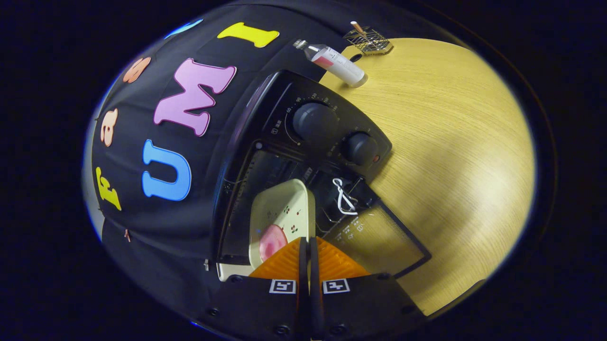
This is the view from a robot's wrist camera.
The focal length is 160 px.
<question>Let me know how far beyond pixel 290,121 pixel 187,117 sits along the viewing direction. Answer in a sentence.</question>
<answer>The extra depth of pixel 187,117 over pixel 290,121 is 33.8 cm.</answer>
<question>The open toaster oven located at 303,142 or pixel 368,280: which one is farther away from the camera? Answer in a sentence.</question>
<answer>Of the open toaster oven located at 303,142 and pixel 368,280, the one sitting further away is the open toaster oven located at 303,142.</answer>
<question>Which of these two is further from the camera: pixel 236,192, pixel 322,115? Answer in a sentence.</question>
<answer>For pixel 236,192 versus pixel 322,115, the deeper object is pixel 236,192.</answer>
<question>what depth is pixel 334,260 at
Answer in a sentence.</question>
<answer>From where the picture was taken, pixel 334,260 is about 9.8 cm away.</answer>
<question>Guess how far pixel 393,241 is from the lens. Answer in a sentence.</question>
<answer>Pixel 393,241 has a depth from the camera of 17.8 cm.</answer>
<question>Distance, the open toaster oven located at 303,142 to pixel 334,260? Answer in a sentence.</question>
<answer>The Euclidean distance from the open toaster oven located at 303,142 to pixel 334,260 measures 11.2 cm.</answer>
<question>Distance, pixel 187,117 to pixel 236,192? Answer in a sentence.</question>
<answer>Between pixel 187,117 and pixel 236,192, the distance is 61.6 cm.</answer>
